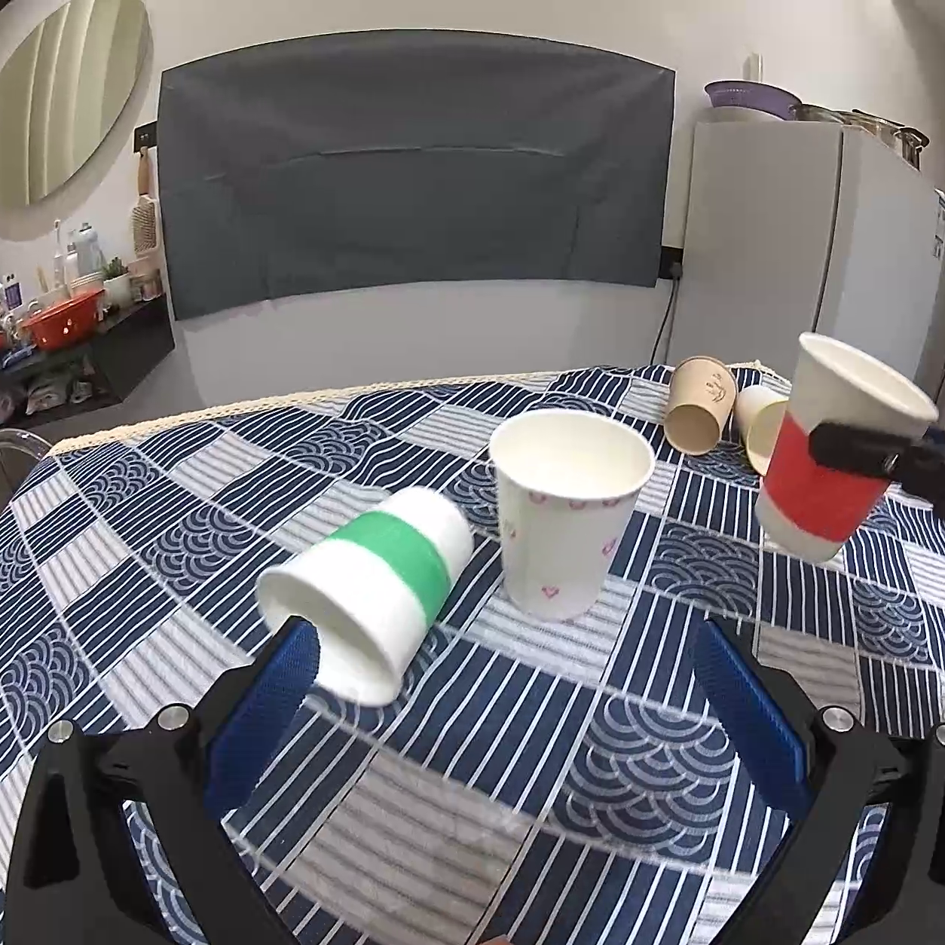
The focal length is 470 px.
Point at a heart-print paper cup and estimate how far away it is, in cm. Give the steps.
Position in the image: (573, 474)
Endpoints: (510, 596), (590, 413)
Size in the image = √((590 − 510)² + (596 − 413)²) = 200 px
Real size ≈ 10.2 cm
Depth = focal length × real size / size in the image = 470 × 10.2 / 200 = 24.0 cm
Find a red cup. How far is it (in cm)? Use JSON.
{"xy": [808, 505], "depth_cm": 17.1}
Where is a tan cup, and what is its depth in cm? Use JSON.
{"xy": [703, 386], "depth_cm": 37.3}
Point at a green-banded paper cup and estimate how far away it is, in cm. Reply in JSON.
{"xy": [373, 586], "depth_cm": 16.6}
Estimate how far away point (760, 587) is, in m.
0.258
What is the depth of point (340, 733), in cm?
17.5
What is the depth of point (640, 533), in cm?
29.8
